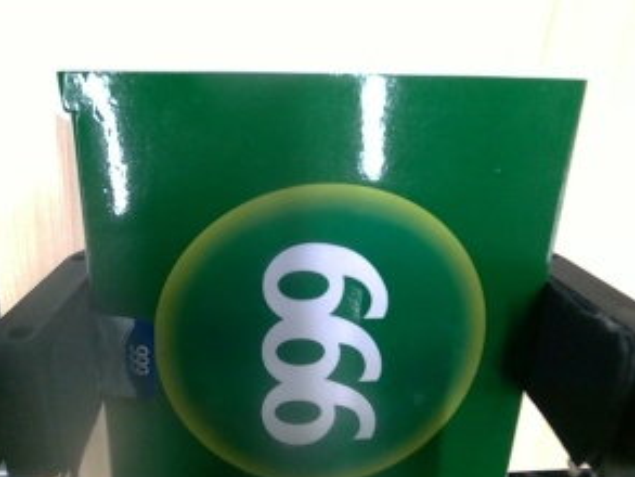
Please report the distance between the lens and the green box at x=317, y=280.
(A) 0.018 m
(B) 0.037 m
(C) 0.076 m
(C) 0.076 m
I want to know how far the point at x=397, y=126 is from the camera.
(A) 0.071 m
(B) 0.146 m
(A) 0.071 m
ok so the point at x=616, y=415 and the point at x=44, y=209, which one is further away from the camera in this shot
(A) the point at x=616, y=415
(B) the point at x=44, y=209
(B) the point at x=44, y=209
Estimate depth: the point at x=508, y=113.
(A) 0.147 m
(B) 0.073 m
(B) 0.073 m
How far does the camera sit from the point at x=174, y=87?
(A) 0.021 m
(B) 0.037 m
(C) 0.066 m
(C) 0.066 m
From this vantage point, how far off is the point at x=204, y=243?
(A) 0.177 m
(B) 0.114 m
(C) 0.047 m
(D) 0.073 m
(D) 0.073 m
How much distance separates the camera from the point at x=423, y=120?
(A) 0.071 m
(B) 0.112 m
(A) 0.071 m
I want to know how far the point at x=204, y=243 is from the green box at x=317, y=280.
0.019 m.
